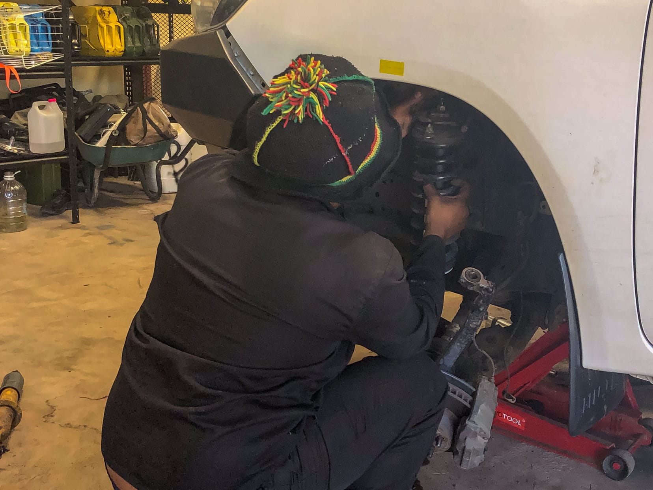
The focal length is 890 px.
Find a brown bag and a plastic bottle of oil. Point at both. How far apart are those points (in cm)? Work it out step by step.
Brown bag: pixel (148, 125), depth ≈ 459.7 cm
Plastic bottle of oil: pixel (45, 127), depth ≈ 434.3 cm
Gap in the image plane ≈ 45.1 cm
Depth gap = 459.7 - 434.3 = 25.4 cm
Total distance = √(gap in the image plane² + depth gap²) = √(45.1² + 25.4²) = 51.8 cm
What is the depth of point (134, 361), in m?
2.247
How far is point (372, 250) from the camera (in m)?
2.139
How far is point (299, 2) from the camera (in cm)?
236.6
